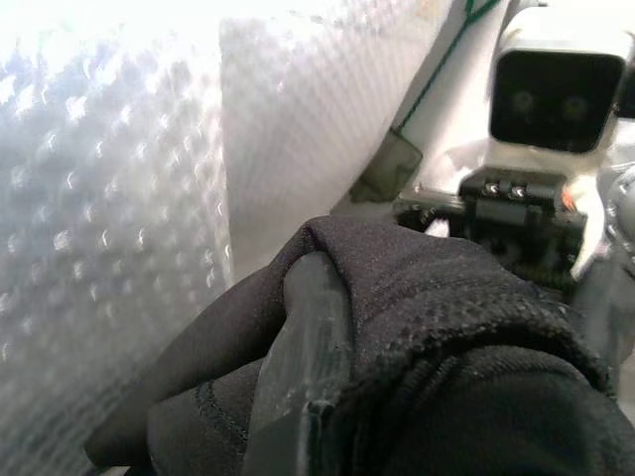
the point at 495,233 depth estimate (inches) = 6.6
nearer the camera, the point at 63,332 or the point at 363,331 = point at 363,331
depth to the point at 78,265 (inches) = 4.8
